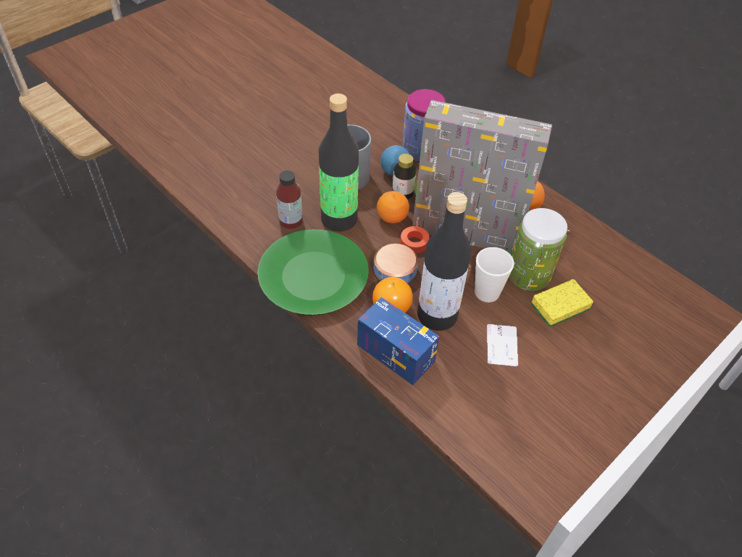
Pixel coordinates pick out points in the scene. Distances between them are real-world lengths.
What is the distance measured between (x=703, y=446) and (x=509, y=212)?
1200 mm

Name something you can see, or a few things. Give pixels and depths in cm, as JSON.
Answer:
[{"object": "box", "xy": [397, 340], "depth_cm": 118.1}, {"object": "card", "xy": [502, 345], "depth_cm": 127.8}]

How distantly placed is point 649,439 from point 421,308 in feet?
1.45

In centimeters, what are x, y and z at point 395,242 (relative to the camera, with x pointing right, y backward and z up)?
(4.9, -143.0, 7.3)

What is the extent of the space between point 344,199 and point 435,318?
0.30 meters

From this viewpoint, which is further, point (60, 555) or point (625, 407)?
point (60, 555)

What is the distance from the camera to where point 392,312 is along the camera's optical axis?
47.96 inches

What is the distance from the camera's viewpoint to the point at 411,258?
1358 mm

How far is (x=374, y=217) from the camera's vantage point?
147.2 cm

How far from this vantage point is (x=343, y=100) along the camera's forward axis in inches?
48.52

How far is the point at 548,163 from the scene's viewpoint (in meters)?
2.84

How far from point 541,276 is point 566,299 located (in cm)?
6.3

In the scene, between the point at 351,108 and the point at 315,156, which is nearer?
the point at 315,156

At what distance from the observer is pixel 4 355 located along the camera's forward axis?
2.20 meters

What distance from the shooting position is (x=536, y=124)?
1.22 metres

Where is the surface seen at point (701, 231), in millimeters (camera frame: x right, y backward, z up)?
(1232, -2624, 175)

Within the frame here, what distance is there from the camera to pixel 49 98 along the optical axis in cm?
227.7

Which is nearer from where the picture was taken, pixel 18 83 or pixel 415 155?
pixel 415 155
